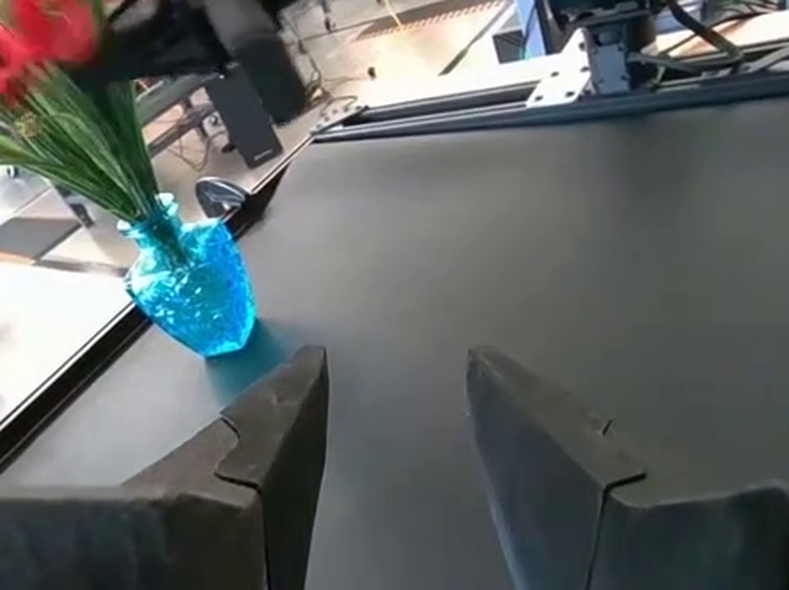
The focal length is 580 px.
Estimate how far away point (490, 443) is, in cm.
9.3
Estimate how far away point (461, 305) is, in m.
0.40
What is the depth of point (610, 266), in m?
0.37
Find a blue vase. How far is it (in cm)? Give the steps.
Position in the image: (188, 279)
Edges: (146, 220), (242, 347)
Span in pixels = sqrt((242 - 146)^2 + (347 - 220)^2) = 159 px
Physical span ≈ 12.2 cm
Depth = focal length * physical span / span in pixels = 580 * 12.2 / 159 = 44.5 cm
